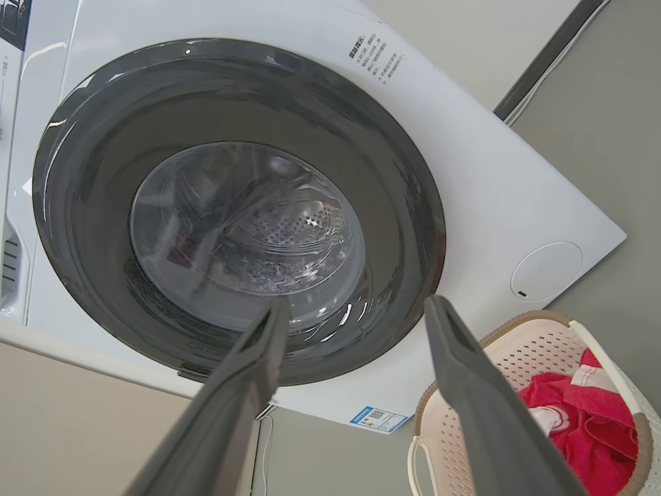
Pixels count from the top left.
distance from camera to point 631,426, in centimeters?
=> 32.0 cm
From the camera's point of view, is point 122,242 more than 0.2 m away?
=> Yep
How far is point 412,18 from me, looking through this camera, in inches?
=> 27.0 in
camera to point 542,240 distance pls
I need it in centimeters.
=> 45.4 cm
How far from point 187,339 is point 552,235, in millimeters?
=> 553 mm
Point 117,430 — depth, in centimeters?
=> 120.0 cm
